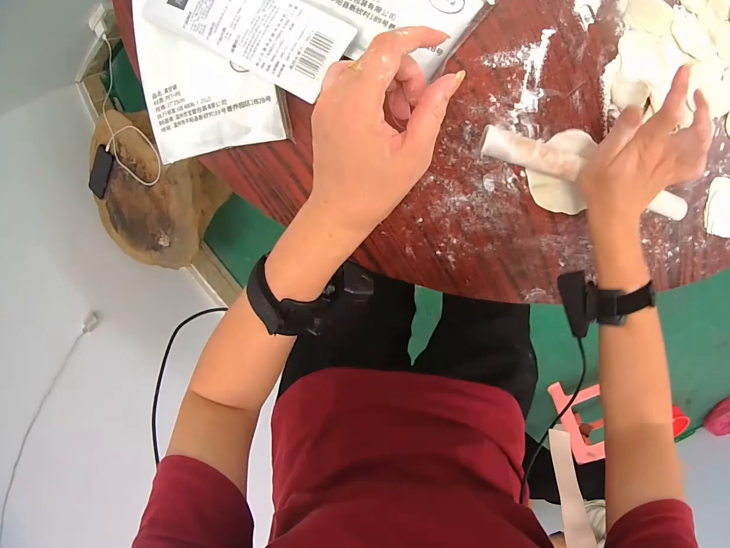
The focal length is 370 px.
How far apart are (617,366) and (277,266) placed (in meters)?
0.311

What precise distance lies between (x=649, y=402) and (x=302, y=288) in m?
0.317

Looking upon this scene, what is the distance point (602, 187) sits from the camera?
268mm

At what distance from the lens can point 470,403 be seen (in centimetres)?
42.0

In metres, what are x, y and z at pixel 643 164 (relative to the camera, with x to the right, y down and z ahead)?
(0.231, -0.096, 0.235)

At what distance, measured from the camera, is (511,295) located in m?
0.444

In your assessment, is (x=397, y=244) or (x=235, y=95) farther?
(x=397, y=244)

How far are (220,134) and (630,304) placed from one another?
0.445 metres

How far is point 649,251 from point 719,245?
12.9cm

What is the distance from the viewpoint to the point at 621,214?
26.5 centimetres

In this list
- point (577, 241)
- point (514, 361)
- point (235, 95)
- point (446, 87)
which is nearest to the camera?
point (446, 87)

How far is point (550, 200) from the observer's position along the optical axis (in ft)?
1.136

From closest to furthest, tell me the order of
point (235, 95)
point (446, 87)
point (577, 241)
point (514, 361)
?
point (446, 87)
point (235, 95)
point (577, 241)
point (514, 361)

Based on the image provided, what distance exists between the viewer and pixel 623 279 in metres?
0.274

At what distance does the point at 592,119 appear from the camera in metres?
0.285

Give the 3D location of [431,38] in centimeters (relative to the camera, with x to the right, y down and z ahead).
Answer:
(3.1, -13.9, 18.3)

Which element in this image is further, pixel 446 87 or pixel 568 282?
pixel 568 282

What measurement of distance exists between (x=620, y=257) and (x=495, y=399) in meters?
0.258

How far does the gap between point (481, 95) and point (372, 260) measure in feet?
0.759

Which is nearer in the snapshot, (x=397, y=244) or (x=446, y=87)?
(x=446, y=87)

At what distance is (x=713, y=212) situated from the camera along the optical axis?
0.302 meters

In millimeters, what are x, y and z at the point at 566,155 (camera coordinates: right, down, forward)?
(185, -114, 295)

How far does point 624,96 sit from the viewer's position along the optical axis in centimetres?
25.5
